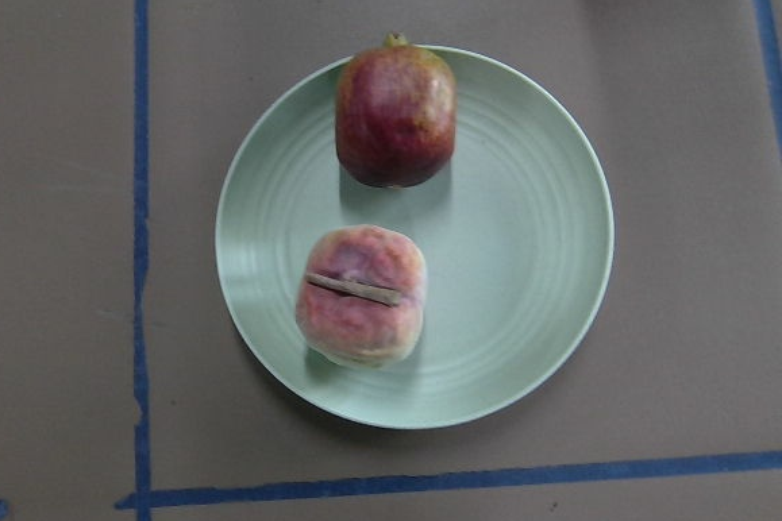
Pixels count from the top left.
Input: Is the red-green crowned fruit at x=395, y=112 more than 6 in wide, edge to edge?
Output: No
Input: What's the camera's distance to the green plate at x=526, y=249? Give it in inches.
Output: Depth: 14.7 in.
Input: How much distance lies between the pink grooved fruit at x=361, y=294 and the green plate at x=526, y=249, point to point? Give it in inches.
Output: 4.7 in or so.
